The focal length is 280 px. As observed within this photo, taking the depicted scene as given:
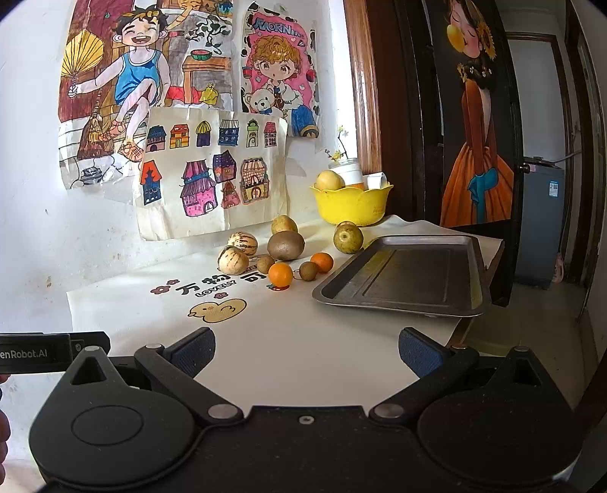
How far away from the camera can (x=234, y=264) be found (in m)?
0.41

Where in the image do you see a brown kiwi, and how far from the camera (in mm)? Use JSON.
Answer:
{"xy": [285, 245], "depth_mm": 460}

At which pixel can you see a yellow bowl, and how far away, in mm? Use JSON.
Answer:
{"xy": [351, 204], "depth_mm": 622}

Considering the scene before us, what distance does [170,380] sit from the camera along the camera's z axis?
0.07 m

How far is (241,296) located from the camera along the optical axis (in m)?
0.36

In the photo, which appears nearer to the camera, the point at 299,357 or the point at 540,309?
the point at 299,357

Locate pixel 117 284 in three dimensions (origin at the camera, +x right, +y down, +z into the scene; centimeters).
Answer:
(-31.4, 3.9, 39.4)

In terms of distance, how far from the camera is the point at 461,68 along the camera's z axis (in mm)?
816

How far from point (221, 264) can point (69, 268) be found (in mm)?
288

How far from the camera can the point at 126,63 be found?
341 millimetres

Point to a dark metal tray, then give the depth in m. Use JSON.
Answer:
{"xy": [406, 274], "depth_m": 0.380}

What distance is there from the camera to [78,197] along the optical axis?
357 mm

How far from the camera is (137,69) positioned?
362 mm

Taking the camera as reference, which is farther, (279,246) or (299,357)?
(279,246)

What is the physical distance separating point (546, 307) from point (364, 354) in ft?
5.85

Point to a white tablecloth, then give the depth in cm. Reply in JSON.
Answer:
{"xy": [288, 341], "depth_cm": 25.8}

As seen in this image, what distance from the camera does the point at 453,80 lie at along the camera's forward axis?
32.21 inches

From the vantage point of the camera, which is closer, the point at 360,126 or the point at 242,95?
the point at 242,95

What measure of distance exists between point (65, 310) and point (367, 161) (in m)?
0.80

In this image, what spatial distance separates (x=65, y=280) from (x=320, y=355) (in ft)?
1.49

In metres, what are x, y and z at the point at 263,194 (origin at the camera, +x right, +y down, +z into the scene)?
(-0.099, -0.154, 0.637)

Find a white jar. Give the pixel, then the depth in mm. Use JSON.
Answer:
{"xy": [347, 173], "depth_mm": 638}
